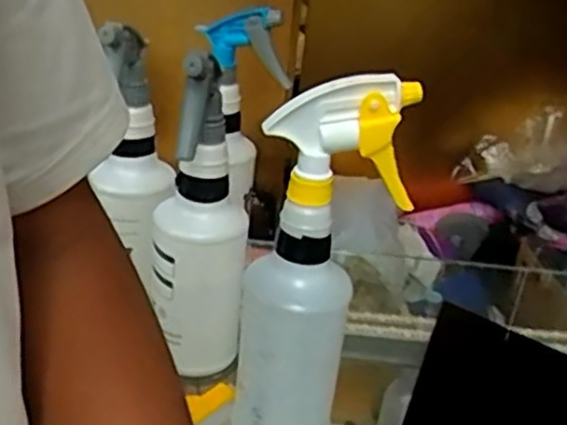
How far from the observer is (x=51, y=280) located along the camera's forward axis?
327mm

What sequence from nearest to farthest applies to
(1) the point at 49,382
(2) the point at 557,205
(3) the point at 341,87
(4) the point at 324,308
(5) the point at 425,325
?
(1) the point at 49,382 < (3) the point at 341,87 < (4) the point at 324,308 < (5) the point at 425,325 < (2) the point at 557,205

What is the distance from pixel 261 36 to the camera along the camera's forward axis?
71.2 cm

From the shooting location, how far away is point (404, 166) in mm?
2345

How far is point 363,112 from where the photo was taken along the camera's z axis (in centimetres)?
49.8

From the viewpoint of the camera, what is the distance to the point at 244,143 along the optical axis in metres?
0.797

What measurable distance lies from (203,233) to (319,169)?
158 mm

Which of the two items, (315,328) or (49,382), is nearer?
(49,382)

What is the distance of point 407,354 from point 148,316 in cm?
48.0

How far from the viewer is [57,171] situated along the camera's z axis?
12.50 inches

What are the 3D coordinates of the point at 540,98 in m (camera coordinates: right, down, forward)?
(0.778, -0.346, 2.206)

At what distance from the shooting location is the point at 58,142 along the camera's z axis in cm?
31.1

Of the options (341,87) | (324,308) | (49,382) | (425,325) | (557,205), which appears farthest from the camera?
(557,205)

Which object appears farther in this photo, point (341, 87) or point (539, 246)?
point (539, 246)

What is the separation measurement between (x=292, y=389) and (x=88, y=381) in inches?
9.62

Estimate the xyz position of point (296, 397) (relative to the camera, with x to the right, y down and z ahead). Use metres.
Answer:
(0.009, 0.138, 0.539)

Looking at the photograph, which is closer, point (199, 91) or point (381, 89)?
point (381, 89)

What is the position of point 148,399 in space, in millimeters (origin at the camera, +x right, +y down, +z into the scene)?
(-62, 86, 329)

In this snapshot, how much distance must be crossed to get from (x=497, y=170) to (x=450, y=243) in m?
0.255

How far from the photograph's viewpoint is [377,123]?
49.7 centimetres

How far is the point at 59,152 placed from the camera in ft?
1.028

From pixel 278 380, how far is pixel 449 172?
1780 millimetres
